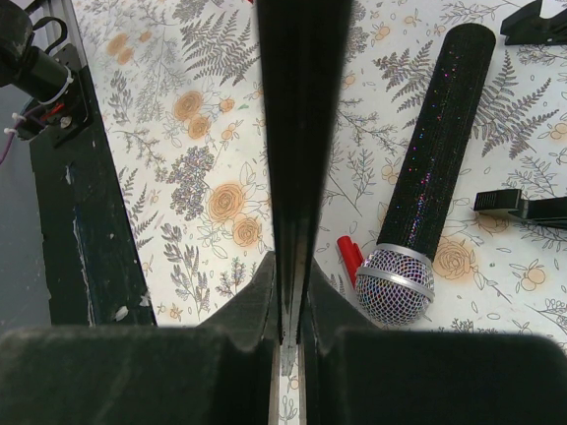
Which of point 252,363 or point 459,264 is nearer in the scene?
point 252,363

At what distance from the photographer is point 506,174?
0.269 m

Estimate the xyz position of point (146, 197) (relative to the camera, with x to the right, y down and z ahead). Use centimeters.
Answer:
(-14.8, -1.6, 42.0)

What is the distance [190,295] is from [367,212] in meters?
0.173

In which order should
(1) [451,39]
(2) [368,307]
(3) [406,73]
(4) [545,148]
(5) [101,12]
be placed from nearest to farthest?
(2) [368,307] < (4) [545,148] < (1) [451,39] < (3) [406,73] < (5) [101,12]

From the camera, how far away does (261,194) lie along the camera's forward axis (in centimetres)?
35.6

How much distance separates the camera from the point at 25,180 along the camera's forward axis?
539 millimetres

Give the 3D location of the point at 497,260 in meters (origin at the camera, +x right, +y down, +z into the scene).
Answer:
(0.143, 0.032, 0.252)

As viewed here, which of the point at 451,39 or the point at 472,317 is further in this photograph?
the point at 451,39

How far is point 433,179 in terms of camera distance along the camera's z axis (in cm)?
25.2

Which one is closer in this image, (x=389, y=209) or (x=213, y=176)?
(x=389, y=209)

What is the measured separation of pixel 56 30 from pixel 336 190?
61.4cm

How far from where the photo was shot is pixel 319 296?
0.324 ft

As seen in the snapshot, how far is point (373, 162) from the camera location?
0.318m

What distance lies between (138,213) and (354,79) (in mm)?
261

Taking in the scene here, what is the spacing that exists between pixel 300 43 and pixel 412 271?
21.2cm

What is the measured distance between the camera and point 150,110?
0.473 meters

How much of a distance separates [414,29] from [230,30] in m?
0.222

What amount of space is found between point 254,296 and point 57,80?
22.62 inches

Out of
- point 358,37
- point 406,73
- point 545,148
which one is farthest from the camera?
point 358,37

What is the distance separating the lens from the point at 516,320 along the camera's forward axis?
0.235 meters

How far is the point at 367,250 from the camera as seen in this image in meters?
0.293

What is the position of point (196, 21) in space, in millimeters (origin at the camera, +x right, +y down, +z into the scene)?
(-113, -248, 502)
